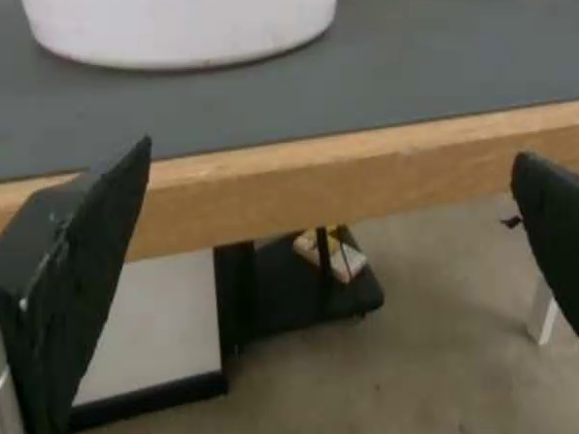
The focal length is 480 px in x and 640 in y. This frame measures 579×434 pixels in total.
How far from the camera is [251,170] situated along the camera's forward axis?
174mm

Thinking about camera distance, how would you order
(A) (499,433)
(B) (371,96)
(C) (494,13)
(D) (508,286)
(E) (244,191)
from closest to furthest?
(E) (244,191) < (B) (371,96) < (C) (494,13) < (A) (499,433) < (D) (508,286)

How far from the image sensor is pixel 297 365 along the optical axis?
1.199 metres

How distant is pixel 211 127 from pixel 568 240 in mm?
135

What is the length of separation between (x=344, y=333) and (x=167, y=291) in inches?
18.62

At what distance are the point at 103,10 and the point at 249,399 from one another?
996 millimetres

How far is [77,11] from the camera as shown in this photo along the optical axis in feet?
0.734

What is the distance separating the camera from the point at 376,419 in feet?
3.570

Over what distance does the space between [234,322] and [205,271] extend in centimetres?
20.4

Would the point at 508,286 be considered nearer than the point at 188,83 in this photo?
No

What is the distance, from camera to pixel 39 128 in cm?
19.0

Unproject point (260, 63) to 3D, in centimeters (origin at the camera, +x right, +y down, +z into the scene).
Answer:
(-1.5, -6.2, 24.9)

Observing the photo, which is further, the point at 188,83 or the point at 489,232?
the point at 489,232

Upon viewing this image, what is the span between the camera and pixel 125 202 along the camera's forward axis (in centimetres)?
11.2

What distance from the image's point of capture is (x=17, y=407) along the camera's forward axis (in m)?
0.080

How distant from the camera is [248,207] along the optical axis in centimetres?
17.9

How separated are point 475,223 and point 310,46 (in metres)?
1.514

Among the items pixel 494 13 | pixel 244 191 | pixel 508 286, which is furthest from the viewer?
pixel 508 286

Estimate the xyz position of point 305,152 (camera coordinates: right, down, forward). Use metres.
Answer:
(0.006, -0.019, 0.182)

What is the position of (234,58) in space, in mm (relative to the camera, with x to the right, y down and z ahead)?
(-28, -61, 236)

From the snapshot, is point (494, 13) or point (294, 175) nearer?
point (294, 175)

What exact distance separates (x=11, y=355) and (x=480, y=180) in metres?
0.180

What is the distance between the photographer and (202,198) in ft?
0.565
